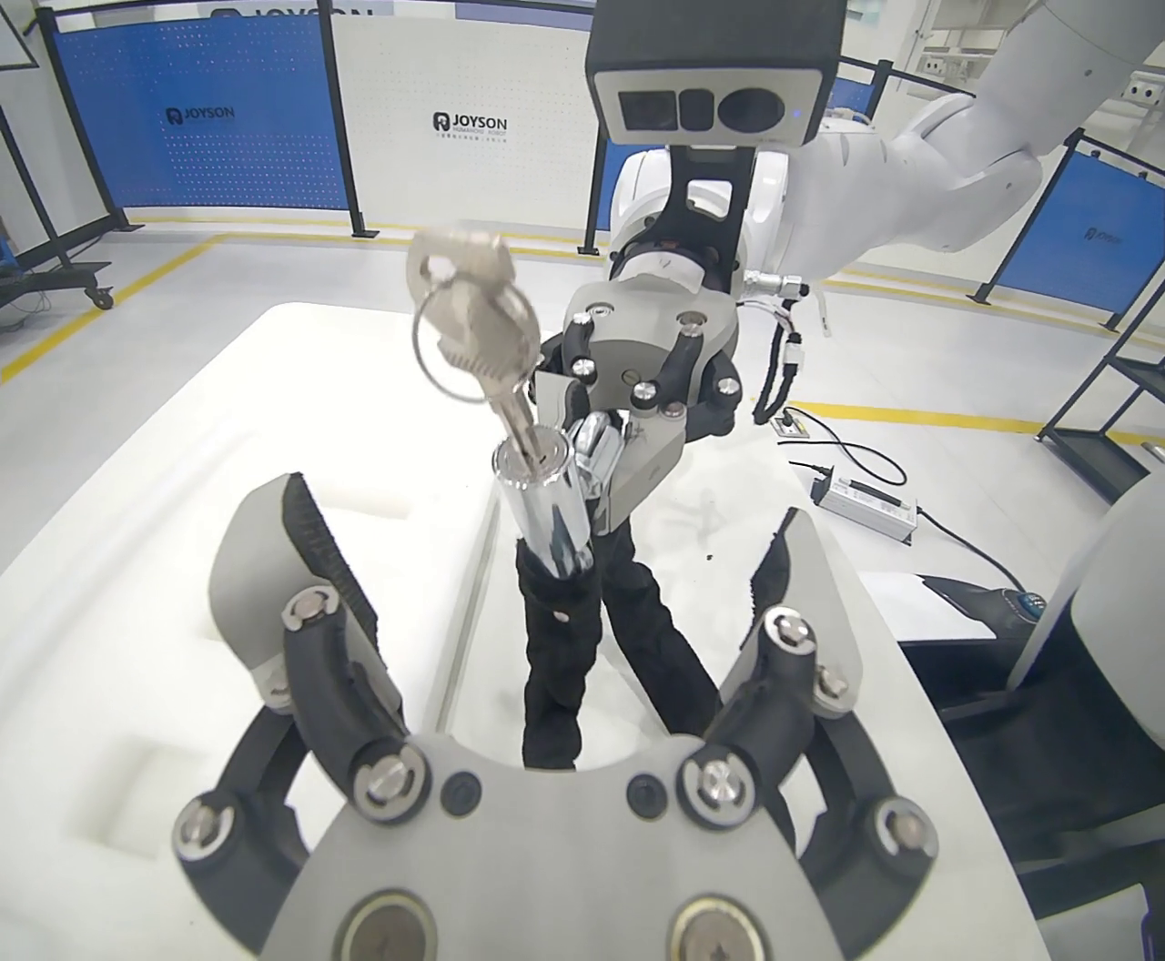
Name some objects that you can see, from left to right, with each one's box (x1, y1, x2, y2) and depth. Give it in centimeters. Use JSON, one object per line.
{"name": "white foam tray", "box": [0, 304, 500, 961], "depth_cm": 17.8}
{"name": "blue partition panel", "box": [58, 15, 347, 209], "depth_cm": 224.2}
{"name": "white partition panel", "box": [333, 17, 597, 232], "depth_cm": 233.5}
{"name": "blue partition panel", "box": [596, 78, 872, 230], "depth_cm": 231.0}
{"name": "grey power adapter", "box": [810, 468, 917, 544], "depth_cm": 122.4}

